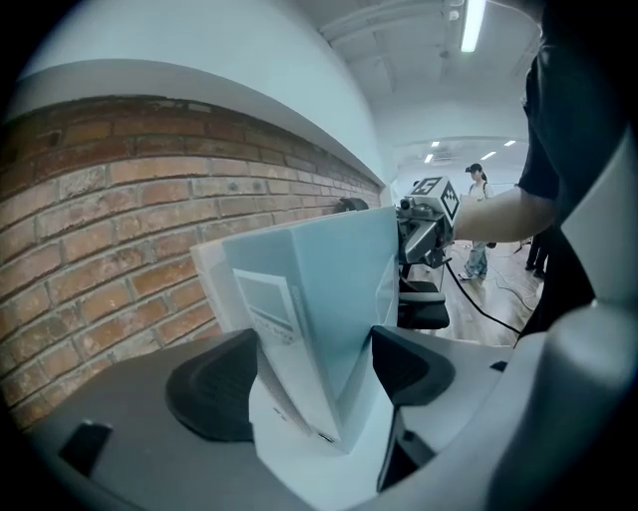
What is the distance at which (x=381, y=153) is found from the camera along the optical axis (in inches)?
84.54

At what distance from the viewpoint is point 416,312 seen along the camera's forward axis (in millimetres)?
675

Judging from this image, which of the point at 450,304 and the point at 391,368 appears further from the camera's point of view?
the point at 450,304

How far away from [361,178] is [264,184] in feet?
4.364

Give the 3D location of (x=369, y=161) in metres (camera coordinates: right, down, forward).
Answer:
(0.510, -0.891, 1.232)

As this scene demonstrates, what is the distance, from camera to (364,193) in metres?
1.525

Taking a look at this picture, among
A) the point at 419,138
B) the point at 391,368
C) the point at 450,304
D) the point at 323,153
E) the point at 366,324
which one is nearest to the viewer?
the point at 391,368

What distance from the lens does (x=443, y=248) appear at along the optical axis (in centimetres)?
22.3

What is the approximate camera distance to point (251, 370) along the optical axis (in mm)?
71

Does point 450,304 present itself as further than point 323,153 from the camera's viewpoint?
Yes

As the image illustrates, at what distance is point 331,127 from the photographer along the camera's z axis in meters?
0.582

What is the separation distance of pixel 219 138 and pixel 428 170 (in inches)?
214.76

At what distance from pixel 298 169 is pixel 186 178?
46.0 cm

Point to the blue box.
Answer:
(339, 289)

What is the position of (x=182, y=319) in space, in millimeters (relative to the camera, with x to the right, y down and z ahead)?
(-301, 146, 263)

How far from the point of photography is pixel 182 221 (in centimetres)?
27.2

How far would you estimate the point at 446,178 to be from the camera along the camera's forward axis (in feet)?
0.642

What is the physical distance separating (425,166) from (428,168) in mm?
110
